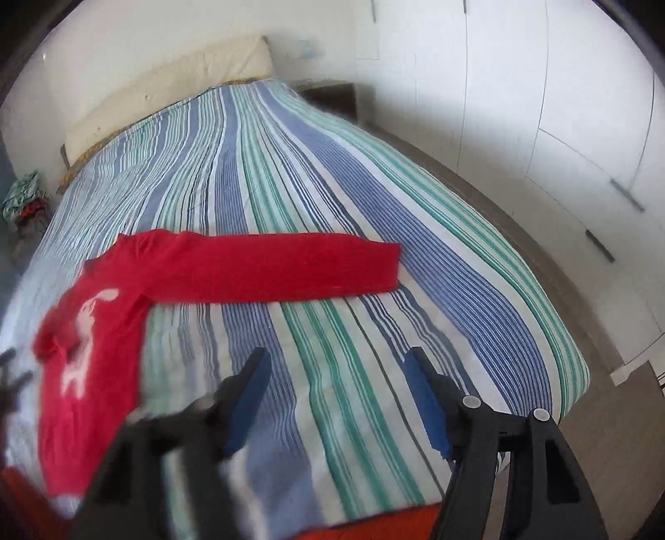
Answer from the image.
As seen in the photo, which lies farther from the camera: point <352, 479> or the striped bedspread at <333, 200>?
striped bedspread at <333, 200>
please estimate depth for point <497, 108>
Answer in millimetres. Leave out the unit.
682
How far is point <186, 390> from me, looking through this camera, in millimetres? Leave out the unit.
207
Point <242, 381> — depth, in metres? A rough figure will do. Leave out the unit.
0.08
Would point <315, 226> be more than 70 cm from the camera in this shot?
No
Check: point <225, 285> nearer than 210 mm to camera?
No
